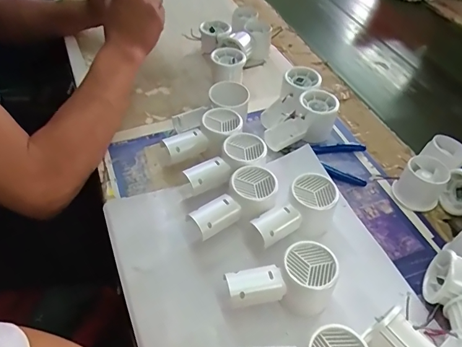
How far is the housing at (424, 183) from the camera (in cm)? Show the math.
Opposite edges: (434, 157), (408, 209)
Actual size ≈ 7.5 cm
Size in pixels = √((434 − 408)² + (209 − 157)²) = 58 px
Focal length ≈ 400 px
Depth = focal length × actual size / size in pixels = 400 × 7.5 / 58 = 51.7 cm
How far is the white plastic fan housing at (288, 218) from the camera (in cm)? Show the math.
Opposite edges: (265, 248), (333, 182)
Actual size ≈ 11.0 cm
Size in pixels = √((333 − 265)² + (248 − 182)²) = 95 px
Depth = focal length × actual size / size in pixels = 400 × 11.0 / 95 = 46.3 cm
